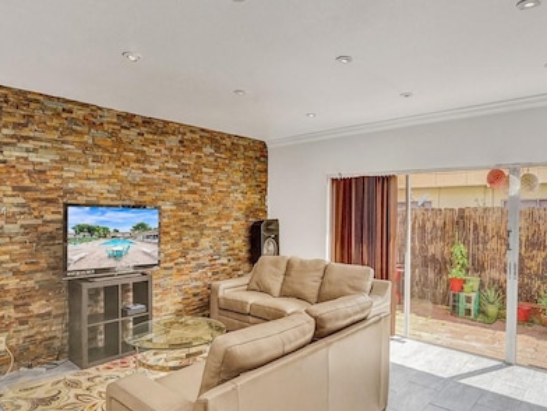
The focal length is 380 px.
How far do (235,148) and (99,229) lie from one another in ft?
7.76

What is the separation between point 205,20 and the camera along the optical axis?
2.28m

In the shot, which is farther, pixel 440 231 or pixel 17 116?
pixel 440 231

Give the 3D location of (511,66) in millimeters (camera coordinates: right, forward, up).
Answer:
(1832, 2947, 1065)

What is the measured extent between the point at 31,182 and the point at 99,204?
2.16 feet

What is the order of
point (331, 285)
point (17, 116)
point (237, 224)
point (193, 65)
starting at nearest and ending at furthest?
1. point (193, 65)
2. point (17, 116)
3. point (331, 285)
4. point (237, 224)

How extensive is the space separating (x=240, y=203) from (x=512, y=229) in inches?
138

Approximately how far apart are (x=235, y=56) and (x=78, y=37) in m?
1.03

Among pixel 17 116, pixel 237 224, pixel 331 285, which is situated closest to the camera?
pixel 17 116

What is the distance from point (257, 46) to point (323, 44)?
17.6 inches

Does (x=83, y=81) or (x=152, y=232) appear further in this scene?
(x=152, y=232)

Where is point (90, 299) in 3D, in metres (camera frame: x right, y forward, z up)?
(-1.88, 3.91, -0.97)

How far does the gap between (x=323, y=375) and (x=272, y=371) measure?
468 mm

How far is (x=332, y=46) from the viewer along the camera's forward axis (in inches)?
104

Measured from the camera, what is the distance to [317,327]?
2.24 m

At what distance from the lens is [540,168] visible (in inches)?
152

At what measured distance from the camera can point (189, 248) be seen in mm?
5038

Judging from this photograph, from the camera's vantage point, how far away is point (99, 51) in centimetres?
273

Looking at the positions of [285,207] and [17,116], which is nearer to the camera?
[17,116]

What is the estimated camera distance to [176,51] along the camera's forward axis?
270cm

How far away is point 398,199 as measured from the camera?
483 centimetres

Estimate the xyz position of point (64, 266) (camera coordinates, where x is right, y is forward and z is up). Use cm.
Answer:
(-206, 377, -60)

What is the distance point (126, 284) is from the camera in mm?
4186
